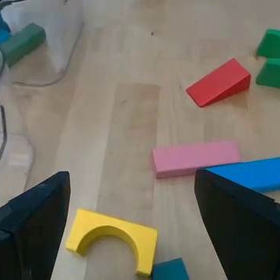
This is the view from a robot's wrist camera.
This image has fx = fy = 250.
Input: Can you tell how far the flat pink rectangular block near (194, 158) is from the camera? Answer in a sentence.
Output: Seen from the camera, the flat pink rectangular block near (194, 158) lies at a depth of 22.5 cm.
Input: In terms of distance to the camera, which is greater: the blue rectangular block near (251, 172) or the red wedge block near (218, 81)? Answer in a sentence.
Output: Between the blue rectangular block near (251, 172) and the red wedge block near (218, 81), the greater distance from the camera belongs to the red wedge block.
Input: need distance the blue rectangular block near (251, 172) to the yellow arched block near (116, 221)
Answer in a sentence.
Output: Going straight from the blue rectangular block near (251, 172) to the yellow arched block near (116, 221) covers 12.1 cm.
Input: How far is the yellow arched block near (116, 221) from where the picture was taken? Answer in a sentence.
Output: The distance between the lens and the yellow arched block near (116, 221) is 17.5 cm.
